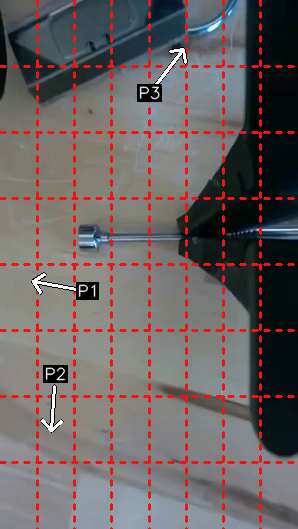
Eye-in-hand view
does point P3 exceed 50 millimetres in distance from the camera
Yes.

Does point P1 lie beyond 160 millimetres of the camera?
No.

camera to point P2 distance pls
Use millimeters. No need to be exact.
83 millimetres.

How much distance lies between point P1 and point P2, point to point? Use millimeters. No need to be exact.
47 millimetres.

